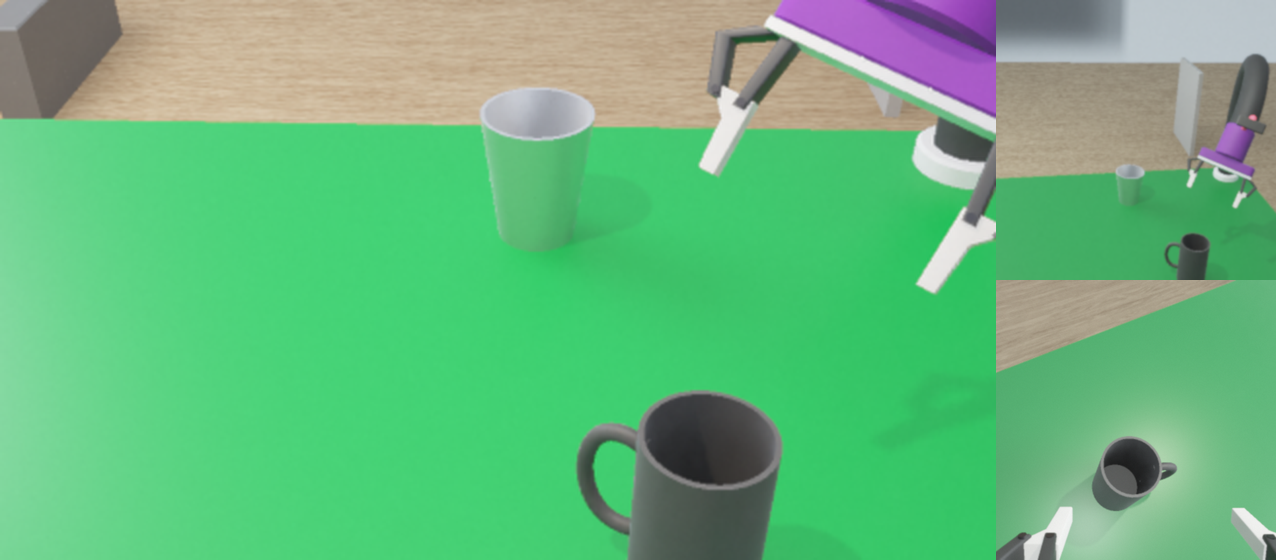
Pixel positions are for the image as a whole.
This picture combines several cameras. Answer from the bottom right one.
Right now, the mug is 223 mm from the gripper tips.
